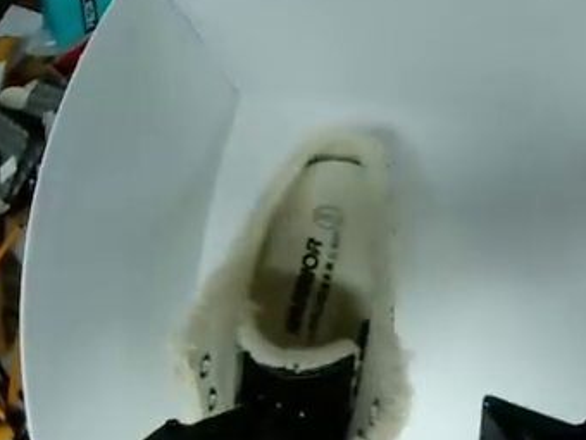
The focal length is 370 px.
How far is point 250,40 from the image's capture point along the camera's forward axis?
172 millimetres

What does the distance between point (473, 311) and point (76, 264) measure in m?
0.209

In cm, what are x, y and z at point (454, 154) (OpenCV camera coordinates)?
(9.8, -4.4, 21.1)

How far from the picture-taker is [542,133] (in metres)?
0.182

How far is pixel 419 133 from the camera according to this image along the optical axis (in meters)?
0.215

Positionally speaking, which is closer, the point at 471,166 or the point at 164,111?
the point at 164,111

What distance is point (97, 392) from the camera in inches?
5.09

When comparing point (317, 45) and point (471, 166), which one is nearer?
point (317, 45)

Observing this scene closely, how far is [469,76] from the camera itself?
0.516 feet

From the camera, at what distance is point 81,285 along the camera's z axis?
0.124 m

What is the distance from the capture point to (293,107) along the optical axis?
9.23 inches

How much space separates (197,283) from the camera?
0.226 m

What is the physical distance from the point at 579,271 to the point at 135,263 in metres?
0.266

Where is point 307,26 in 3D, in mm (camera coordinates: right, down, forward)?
(2, -89, 152)

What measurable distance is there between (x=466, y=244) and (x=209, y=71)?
7.40 inches

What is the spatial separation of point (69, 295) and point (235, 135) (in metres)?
0.152

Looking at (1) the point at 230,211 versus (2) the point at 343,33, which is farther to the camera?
(1) the point at 230,211
